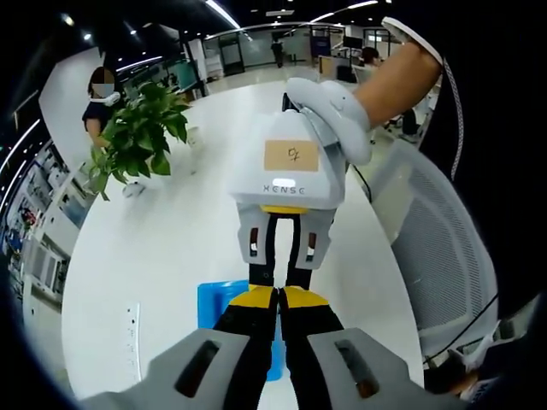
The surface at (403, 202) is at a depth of 336 millimeters.
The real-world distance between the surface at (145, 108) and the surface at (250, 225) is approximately 499 millimeters.
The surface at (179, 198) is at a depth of 483 millimeters.
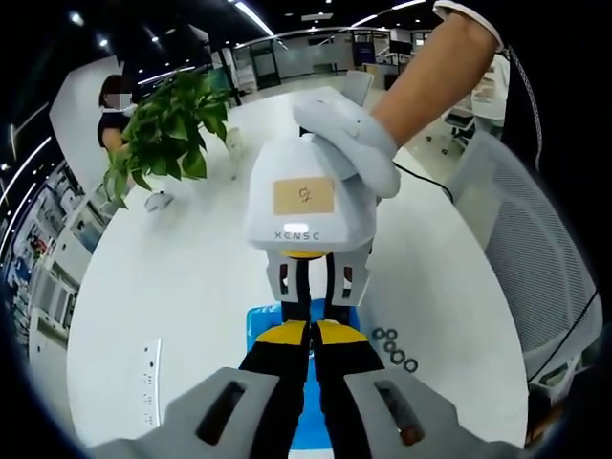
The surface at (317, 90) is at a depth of 1207 millimeters.
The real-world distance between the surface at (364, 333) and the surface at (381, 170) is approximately 216 millimeters.
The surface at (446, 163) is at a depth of 1620 millimeters.
